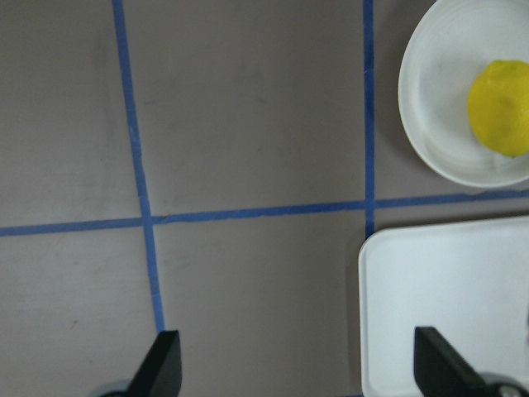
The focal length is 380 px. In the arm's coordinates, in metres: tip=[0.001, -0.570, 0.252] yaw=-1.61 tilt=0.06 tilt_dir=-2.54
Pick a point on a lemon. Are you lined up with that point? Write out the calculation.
Lemon: pixel (498, 95)
Where the gripper would land: (269, 215)
Gap right in the picture ≈ 0.201 m
Gap up in the picture ≈ 0.113 m
Picture right, in the arm's axes = (cos(yaw), sin(yaw)) = (cos(-1.61), sin(-1.61)) = (-0.039, -0.999)
Picture up, in the arm's axes = (-sin(yaw), cos(yaw)) = (0.999, -0.039)
Move = gap right × picture right + gap up × picture up = 0.201 × (-0.039, -0.999) + 0.113 × (0.999, -0.039) = (0.105, -0.205) m
New position = tip + move = (0.001, -0.570) + (0.105, -0.205) = (0.106, -0.775) m
Length of the move = √(0.105² + (-0.205)²) = 0.230 m
Lined up (within 0.02 m)? 0.230 ≥ 0.02, so no
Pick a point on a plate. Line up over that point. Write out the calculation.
Plate: pixel (461, 35)
Where the gripper would land: (269, 215)
Gap right in the picture ≈ 0.191 m
Gap up in the picture ≈ 0.176 m
Picture right, in the arm's axes = (cos(yaw), sin(yaw)) = (cos(-1.61), sin(-1.61)) = (-0.039, -0.999)
Picture up, in the arm's axes = (-sin(yaw), cos(yaw)) = (0.999, -0.039)
Move = gap right × picture right + gap up × picture up = 0.191 × (-0.039, -0.999) + 0.176 × (0.999, -0.039) = (0.168, -0.198) m
New position = tip + move = (0.001, -0.570) + (0.168, -0.198) = (0.169, -0.768) m
Length of the move = √(0.168² + (-0.198)²) = 0.260 m
Lined up before the move (within 0.02 m)? 0.260 ≥ 0.02, so no
